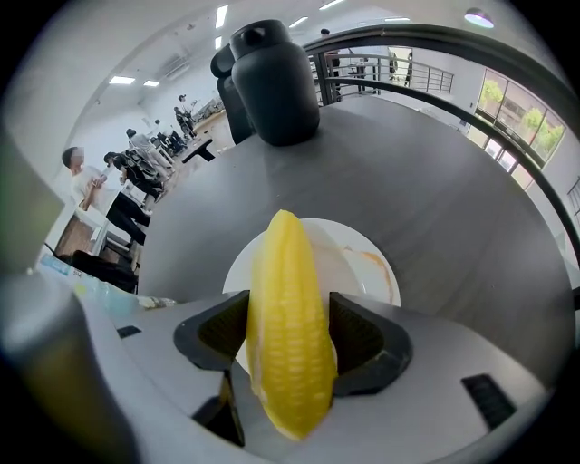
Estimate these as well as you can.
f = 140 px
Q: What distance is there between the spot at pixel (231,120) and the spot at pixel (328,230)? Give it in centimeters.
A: 101.0cm
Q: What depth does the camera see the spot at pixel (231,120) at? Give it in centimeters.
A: 70.6cm
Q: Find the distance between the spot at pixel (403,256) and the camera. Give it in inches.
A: 3.9in
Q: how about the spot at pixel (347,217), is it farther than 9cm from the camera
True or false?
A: true
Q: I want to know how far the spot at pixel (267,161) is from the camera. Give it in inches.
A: 8.6in
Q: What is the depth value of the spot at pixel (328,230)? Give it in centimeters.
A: 12.3cm
